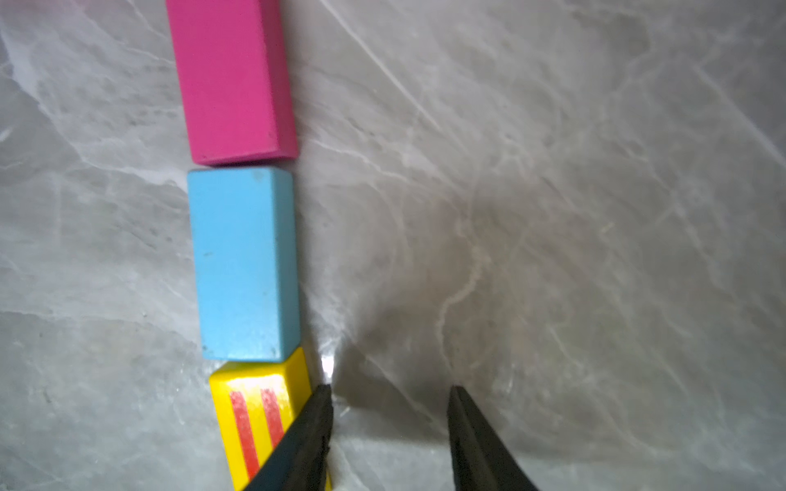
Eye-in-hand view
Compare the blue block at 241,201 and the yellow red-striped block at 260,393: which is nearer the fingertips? The yellow red-striped block
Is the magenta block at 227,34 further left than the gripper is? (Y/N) Y
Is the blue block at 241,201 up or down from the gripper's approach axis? Up
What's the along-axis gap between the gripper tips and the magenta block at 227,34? 3.2 centimetres
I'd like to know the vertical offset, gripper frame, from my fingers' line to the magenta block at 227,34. 10.3 centimetres up
